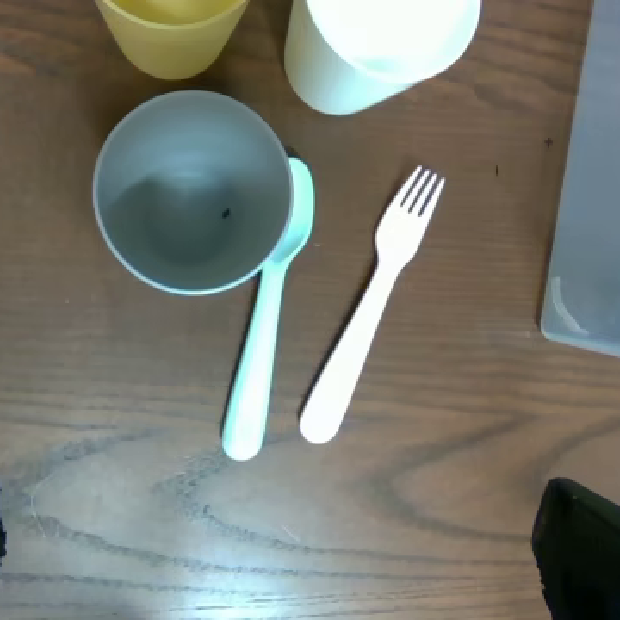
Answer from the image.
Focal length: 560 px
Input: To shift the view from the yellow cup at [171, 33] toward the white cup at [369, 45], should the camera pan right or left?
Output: right
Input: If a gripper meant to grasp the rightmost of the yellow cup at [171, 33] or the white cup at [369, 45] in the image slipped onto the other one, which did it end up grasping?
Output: the yellow cup
